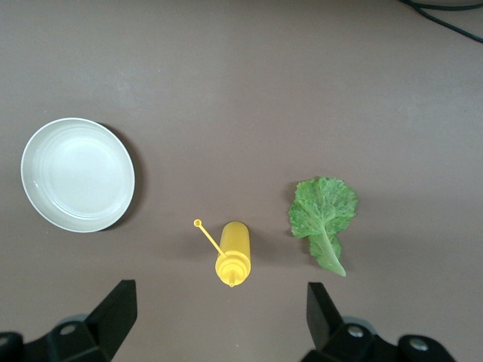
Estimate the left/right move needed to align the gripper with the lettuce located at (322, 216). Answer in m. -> Roughly 0.148 m right.
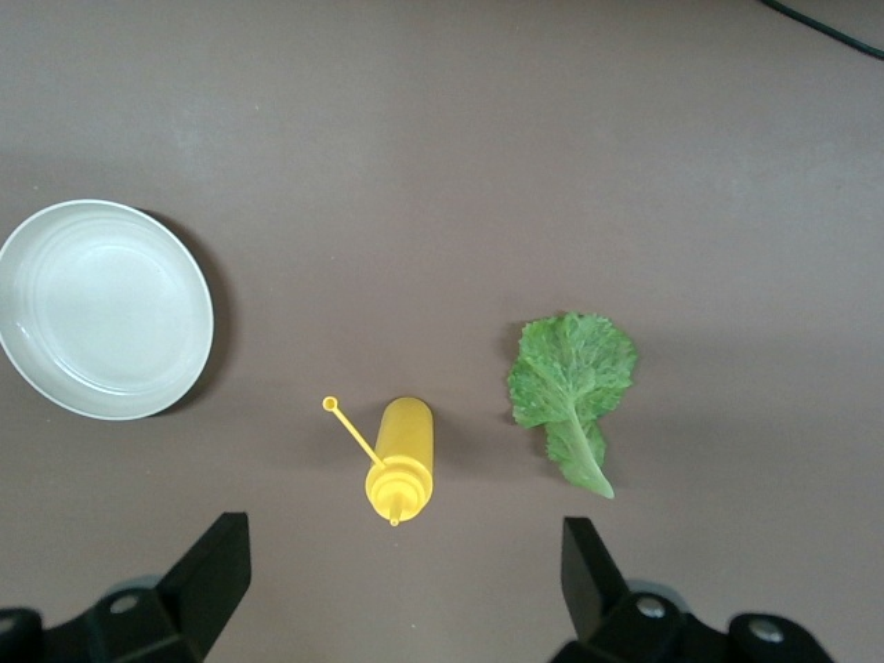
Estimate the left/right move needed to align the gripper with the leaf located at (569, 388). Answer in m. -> Roughly 0.126 m right.
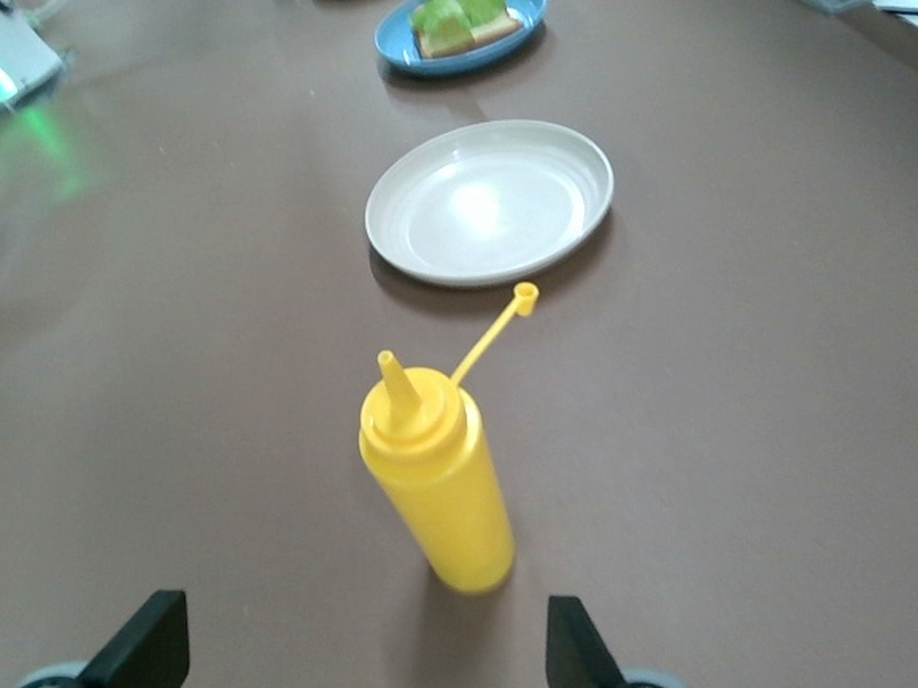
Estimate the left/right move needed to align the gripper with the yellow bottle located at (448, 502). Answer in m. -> Roughly 0.025 m right.
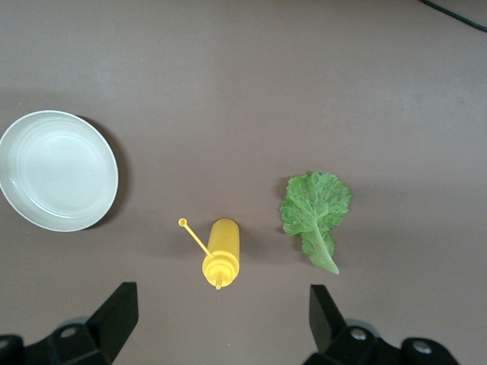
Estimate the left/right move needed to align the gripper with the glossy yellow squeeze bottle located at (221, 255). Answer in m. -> Roughly 0.018 m left.
